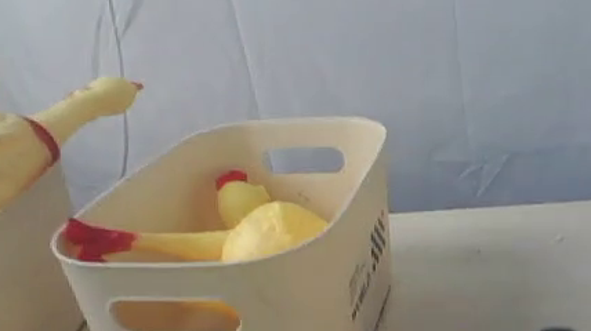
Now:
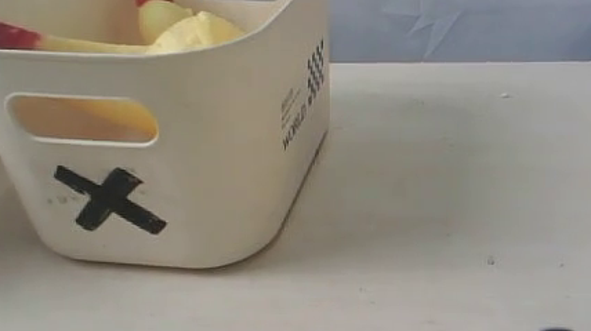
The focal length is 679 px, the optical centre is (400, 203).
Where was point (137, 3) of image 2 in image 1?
[216, 187]
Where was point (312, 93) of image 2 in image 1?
[376, 259]
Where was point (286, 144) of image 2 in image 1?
[354, 316]
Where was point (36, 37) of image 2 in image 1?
[132, 238]
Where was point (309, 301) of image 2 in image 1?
out of view
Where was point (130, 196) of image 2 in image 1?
out of view
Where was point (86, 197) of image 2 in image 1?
out of view
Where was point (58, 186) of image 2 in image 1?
out of view
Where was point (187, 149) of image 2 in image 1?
out of view
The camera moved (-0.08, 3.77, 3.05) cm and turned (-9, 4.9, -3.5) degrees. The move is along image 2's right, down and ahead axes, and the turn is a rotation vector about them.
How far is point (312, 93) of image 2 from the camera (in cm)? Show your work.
In image 1: (376, 259)
Lens distortion: small
Without the rotation = (376, 259) rotated by (9, -4.9, 3.5) degrees = (317, 149)
Parallax in y = 149 - 93 = 56 px
Pixels from centre = 149 - 203 = -54 px
Depth = (focal length * move down - pixels from centre * move ahead) / parallax = (679 * 3.77 - (-54) * 3.05) / 56 = (2559.83 - (-164.7)) / 56 = 2724.53 / 56 = 48.7 cm
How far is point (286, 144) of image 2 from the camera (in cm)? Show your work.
In image 1: (354, 316)
Lens distortion: small
Without the rotation = (354, 316) rotated by (9, -4.9, 3.5) degrees = (293, 204)
Parallax in y = 204 - 144 = 60 px
Pixels from centre = 204 - 203 = 1 px
Depth = (focal length * move down - pixels from centre * move ahead) / parallax = (679 * 3.77 - 1 * 3.05) / 60 = (2559.83 - 3.05) / 60 = 2556.78 / 60 = 42.6 cm
